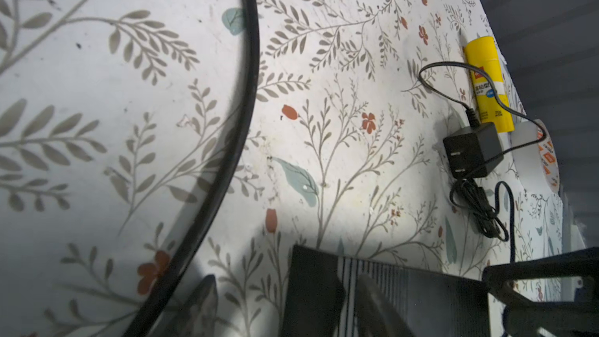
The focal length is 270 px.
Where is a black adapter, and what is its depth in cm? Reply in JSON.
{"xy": [472, 146], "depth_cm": 21.3}
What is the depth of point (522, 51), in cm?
40.5
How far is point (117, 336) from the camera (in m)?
0.081
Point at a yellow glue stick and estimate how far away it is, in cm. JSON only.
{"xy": [480, 49], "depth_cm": 27.9}
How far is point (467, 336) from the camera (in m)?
0.146
